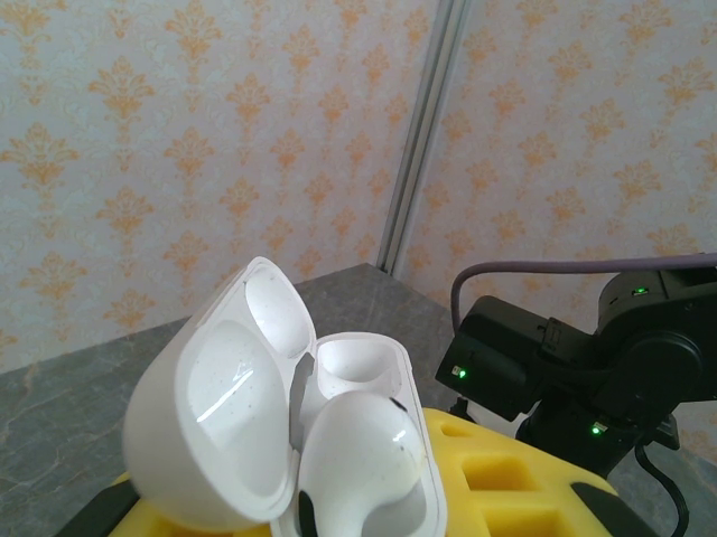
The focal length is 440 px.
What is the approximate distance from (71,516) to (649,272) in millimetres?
443

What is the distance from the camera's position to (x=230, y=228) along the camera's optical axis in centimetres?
58.1

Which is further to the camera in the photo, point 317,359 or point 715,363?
point 715,363

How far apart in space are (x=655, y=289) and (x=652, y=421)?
0.070 metres

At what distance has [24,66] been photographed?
0.356 metres

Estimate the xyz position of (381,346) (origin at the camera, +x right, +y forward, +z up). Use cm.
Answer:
(0.6, 9.3, -1.6)

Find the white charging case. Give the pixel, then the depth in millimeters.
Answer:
(280, 449), 60 millimeters

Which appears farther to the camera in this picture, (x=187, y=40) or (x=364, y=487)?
(x=187, y=40)

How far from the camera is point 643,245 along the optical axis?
1.940 feet

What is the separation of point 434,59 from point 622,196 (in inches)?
13.98

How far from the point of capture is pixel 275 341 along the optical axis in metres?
0.079

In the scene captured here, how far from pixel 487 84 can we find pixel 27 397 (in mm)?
720

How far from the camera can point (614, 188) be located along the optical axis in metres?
0.600

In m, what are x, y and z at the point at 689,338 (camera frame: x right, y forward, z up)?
(0.167, 0.216, -0.034)

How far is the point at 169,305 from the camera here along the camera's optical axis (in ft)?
1.845

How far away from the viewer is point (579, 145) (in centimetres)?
61.8

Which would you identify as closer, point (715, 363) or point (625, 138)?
point (715, 363)

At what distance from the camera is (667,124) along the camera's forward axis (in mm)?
548
